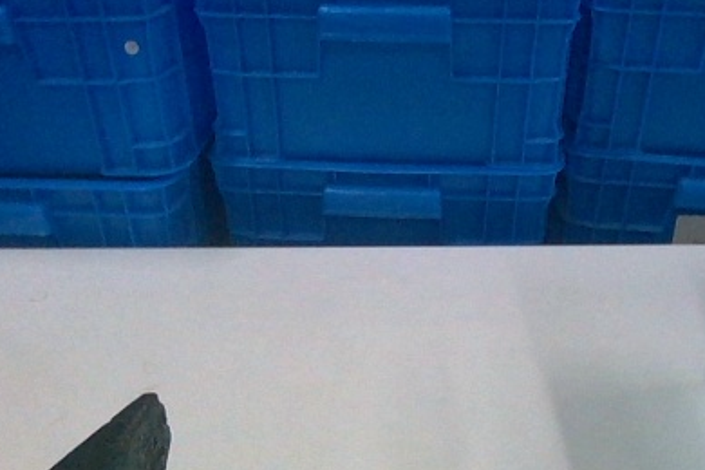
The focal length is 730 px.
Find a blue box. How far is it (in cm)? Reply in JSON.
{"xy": [431, 65], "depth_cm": 59.0}
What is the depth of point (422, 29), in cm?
55.9
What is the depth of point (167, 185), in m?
0.600
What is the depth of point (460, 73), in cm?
59.3
